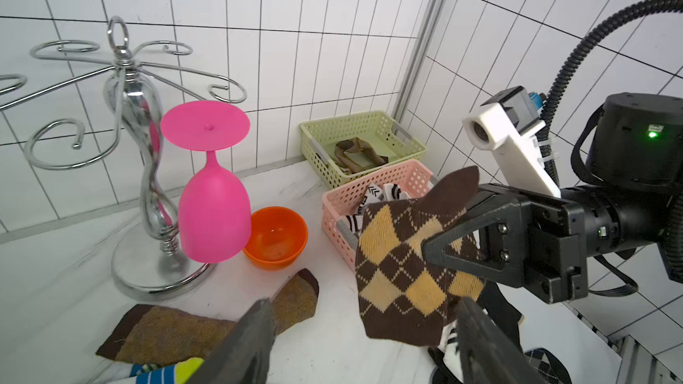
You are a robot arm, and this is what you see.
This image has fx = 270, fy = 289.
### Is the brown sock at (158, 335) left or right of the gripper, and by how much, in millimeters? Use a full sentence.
The arm's lateral step to align the jaws with the brown sock at (158, 335) is 241 mm to the left.

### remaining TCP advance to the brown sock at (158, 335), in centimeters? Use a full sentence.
Looking down the gripper's axis, the fingertips are behind the brown sock at (158, 335) by 14.3 cm.

